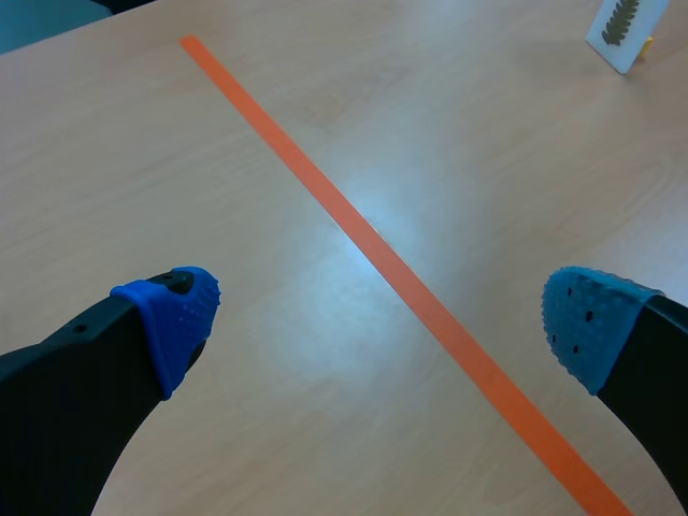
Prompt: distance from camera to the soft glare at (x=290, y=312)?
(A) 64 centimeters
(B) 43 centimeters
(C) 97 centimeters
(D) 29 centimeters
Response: (D) 29 centimeters

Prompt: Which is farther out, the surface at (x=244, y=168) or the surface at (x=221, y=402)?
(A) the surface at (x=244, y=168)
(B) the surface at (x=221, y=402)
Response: (A) the surface at (x=244, y=168)

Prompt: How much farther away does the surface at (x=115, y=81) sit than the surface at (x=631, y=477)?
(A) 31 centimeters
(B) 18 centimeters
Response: (B) 18 centimeters

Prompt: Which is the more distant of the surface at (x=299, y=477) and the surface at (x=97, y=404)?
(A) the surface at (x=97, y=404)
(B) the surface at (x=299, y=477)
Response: (B) the surface at (x=299, y=477)

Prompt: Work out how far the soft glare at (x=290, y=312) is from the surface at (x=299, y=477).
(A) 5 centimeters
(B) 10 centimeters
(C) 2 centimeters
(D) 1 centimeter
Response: (B) 10 centimeters

